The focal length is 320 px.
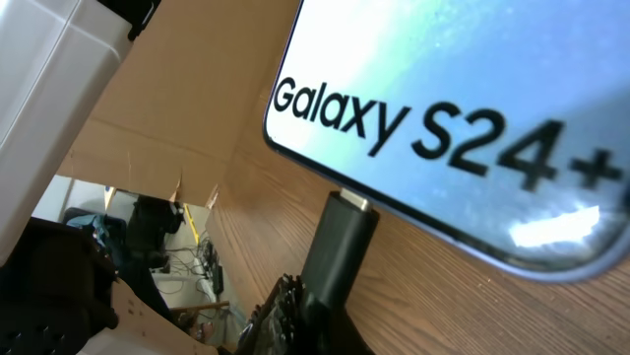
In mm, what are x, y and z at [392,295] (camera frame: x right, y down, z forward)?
(101, 151, 403)

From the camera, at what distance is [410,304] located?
38.1 centimetres

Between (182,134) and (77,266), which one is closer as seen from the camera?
(77,266)

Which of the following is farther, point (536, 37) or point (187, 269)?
point (187, 269)

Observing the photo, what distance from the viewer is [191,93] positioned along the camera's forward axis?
2.599 ft

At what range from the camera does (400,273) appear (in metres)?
0.403

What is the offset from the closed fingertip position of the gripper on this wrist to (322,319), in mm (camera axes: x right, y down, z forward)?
(2, -5, -28)

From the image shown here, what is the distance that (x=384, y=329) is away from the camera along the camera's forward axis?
39.9 centimetres

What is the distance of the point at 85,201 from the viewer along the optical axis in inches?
136.75

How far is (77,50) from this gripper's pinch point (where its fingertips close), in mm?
173

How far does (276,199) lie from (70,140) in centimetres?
49.3

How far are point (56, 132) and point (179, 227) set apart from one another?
11.605 feet

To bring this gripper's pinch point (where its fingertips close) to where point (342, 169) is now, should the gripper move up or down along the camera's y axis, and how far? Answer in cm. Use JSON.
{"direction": "up", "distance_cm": 3.6}

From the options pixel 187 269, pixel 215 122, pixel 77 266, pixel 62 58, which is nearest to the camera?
pixel 62 58

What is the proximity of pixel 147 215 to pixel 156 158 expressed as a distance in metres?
2.802

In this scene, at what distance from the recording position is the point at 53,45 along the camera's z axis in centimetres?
16.0

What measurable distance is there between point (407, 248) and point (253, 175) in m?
0.467

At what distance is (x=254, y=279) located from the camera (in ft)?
2.151

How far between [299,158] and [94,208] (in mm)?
4232

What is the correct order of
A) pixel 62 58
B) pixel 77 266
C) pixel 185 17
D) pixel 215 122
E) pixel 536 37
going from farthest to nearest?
pixel 215 122 > pixel 185 17 > pixel 77 266 > pixel 62 58 > pixel 536 37

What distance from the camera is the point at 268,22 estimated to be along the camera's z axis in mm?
834

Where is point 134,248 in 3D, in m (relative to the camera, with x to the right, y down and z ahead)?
(-1.807, 0.731, 3.229)

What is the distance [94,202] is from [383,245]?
156.99 inches

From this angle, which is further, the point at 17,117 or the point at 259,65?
the point at 259,65

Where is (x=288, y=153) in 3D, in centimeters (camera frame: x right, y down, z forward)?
(-0.6, -0.5, 7.7)

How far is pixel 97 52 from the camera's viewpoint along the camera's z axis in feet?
0.552

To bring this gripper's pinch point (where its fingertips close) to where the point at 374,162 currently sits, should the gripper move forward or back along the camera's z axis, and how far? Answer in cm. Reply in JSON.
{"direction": "back", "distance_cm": 3.8}
